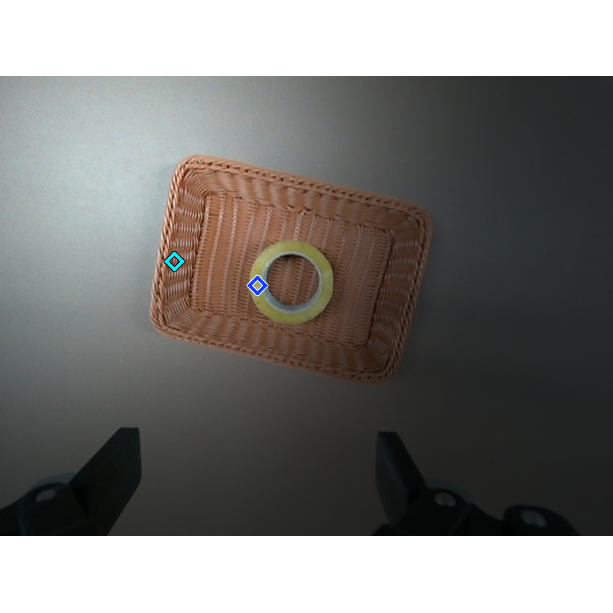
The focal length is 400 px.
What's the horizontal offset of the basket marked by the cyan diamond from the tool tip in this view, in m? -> left: 0.142 m
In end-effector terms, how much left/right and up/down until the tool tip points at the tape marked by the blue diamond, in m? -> left: 0.026 m; up: 0.051 m
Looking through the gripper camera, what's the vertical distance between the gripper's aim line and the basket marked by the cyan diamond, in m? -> up: 0.083 m
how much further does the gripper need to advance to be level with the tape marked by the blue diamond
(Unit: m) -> roughly 0.381 m
